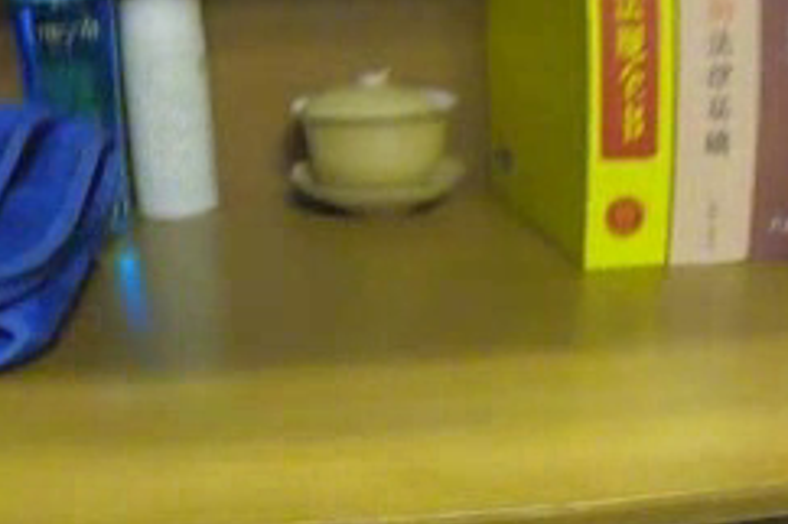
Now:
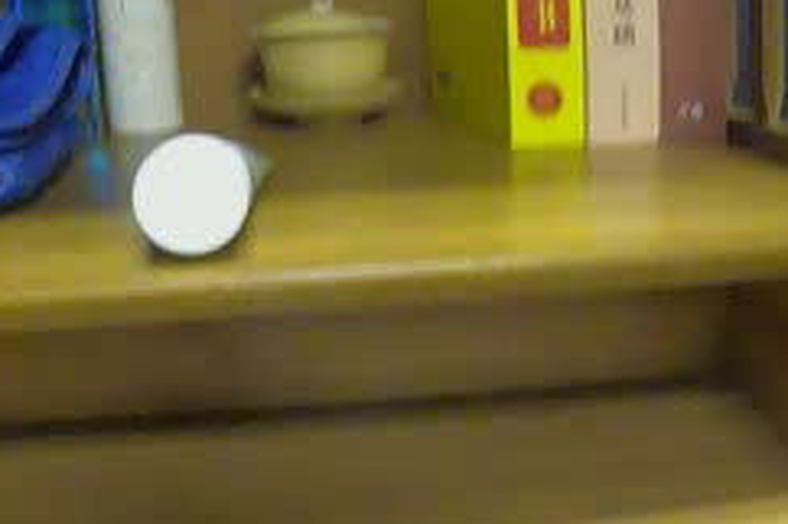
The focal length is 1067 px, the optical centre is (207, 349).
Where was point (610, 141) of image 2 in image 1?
[693, 263]
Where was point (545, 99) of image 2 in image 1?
[625, 216]
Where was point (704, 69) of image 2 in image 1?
out of view
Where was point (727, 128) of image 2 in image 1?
out of view
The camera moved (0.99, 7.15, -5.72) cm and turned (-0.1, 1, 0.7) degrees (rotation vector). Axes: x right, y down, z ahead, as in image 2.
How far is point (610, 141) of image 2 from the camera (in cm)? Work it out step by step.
In image 1: (693, 263)
Lens distortion: too large to triangulate
Depth ≈ 52.8 cm
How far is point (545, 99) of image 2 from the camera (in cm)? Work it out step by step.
In image 1: (625, 216)
Lens distortion: too large to triangulate
Depth ≈ 52.0 cm
